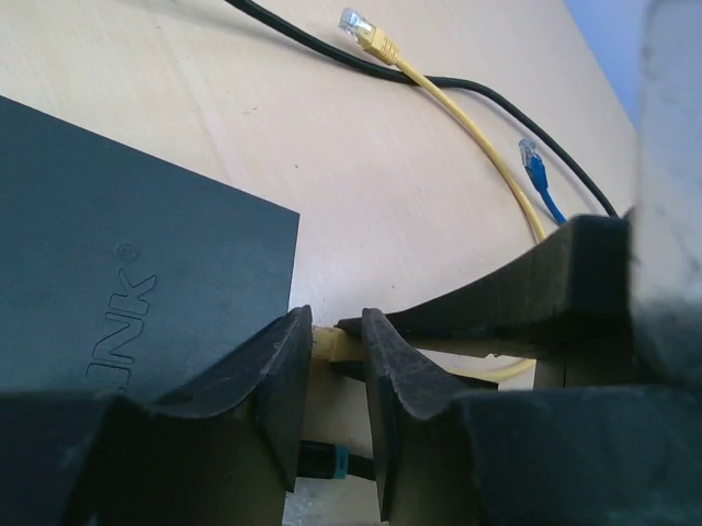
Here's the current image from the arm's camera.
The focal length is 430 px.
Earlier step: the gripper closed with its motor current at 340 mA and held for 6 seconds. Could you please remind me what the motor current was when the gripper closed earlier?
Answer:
The motor current was 340 mA.
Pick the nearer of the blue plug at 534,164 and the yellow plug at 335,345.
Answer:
yellow plug
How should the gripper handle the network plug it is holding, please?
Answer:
Grip gently and avoid bending the cable
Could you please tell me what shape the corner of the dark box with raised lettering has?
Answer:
Angular, with straight edges
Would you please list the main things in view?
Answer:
Dark box, network cables, black cable, gripper jaws, pale tabletop
